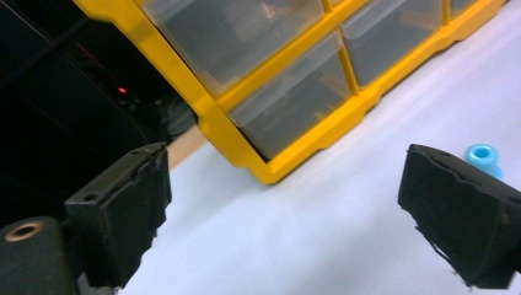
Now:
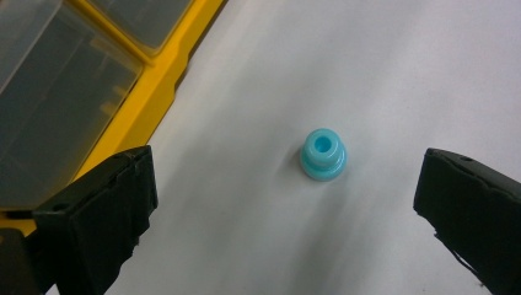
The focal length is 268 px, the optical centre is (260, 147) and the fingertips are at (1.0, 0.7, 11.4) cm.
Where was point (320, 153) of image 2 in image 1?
[477, 158]
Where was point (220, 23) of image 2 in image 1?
[410, 81]
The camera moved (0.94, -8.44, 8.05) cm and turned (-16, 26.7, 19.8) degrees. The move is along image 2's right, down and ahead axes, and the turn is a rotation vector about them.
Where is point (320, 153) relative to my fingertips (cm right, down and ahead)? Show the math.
Match in image 1: (477, 158)
Lens distortion: small
Corrected for the turn = (477, 158) rotated by (16, -26.7, -19.8) degrees = (307, 44)
Shift in y = 44 − 153 = -109 px
Pixels from centre = 44 − 147 = -103 px
Depth = (focal length × move down − pixels from centre × move ahead) / shift = (268 × (-8.44) − (-103) × 8.05) / (-109) = (-2261.92 − (-829.15)) / (-109) = -1432.77 / (-109) = 13.1 cm
Right of the camera = (x − centre x) × depth / focal length = (320 − 260) × 13.1 / 268 = 2.9 cm
Down from the camera = (y − centre y) × depth / focal length = (153 − 147) × 13.1 / 268 = 0.3 cm
Offset = (right, down, depth) − fingertips = (2.9, 0.3, 13.1) − (1.0, 0.7, 11.4) = (1.9, -0.4, 1.7) cm
Between the fingers? no
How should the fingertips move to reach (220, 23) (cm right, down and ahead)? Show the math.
Match in image 1: (410, 81)
Lens distortion: small
Corrected for the turn = (410, 81) rotated by (16, -26.7, -19.8) degrees = (239, -21)
Shift in y = -21 − 23 = -44 px
Pixels from centre = -21 − 147 = -168 px
Depth = (focal length × move down − pixels from centre × move ahead) / shift = (268 × (-8.44) − (-168) × 8.05) / (-44) = (-2261.92 − (-1352.4)) / (-44) = -909.52 / (-44) = 20.7 cm
Right of the camera = (x − centre x) × depth / focal length = (220 − 260) × 20.7 / 268 = -3.1 cm
Down from the camera = (y − centre y) × depth / focal length = (23 − 147) × 20.7 / 268 = -9.6 cm
Offset = (right, down, depth) − fingertips = (-3.1, -9.6, 20.7) − (1.0, 0.7, 11.4) = (-4.1, -10.3, 9.3) cm
Between the fingers? no
